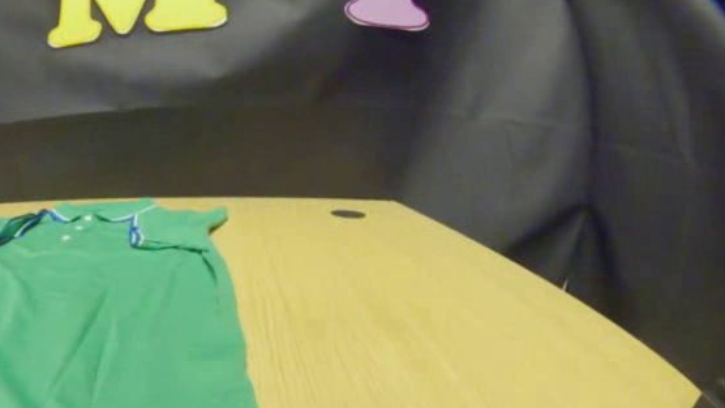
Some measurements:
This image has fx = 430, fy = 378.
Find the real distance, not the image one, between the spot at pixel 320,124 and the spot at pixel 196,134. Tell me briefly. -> 8.5 inches or so.
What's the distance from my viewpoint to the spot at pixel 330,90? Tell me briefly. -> Roughly 27.8 inches from the viewpoint.
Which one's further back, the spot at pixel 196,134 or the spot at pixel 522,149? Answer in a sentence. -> The spot at pixel 522,149 is farther.
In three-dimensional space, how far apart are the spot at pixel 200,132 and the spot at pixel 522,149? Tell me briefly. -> Straight line: 23.7 inches.
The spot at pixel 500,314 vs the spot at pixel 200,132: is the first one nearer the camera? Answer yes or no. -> Yes.
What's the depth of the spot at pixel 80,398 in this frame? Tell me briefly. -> 5.6 inches.
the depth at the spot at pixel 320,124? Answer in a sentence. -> Its depth is about 28.4 inches.
